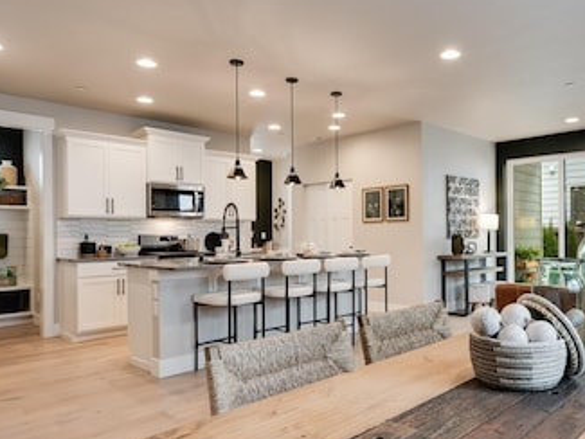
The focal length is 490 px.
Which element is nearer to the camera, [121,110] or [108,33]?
[108,33]

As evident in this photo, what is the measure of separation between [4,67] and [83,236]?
6.97 ft

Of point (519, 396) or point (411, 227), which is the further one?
point (411, 227)

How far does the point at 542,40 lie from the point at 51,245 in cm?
559

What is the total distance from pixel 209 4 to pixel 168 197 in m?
3.51

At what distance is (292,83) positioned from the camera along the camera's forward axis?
5011mm

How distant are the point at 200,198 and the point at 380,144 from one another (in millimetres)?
2633

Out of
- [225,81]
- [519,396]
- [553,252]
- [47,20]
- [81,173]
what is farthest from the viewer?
[553,252]

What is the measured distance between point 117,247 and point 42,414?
128 inches

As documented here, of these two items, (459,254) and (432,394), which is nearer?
(432,394)

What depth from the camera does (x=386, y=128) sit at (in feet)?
22.9

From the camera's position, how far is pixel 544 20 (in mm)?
3406

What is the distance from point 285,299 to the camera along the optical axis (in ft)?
15.2

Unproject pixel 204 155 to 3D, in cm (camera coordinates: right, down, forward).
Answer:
(-114, -85, 698)

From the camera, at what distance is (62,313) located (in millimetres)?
6027

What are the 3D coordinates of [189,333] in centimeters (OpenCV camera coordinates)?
(-84, 99, 430)

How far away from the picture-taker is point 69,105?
20.4ft

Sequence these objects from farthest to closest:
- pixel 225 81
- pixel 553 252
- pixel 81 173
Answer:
1. pixel 553 252
2. pixel 81 173
3. pixel 225 81

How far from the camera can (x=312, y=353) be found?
1.47 metres

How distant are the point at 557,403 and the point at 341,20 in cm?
314

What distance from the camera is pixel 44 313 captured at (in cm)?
603

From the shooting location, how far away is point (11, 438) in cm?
299

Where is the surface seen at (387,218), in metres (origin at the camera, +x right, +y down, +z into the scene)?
(1.40, 0.00, 6.86)
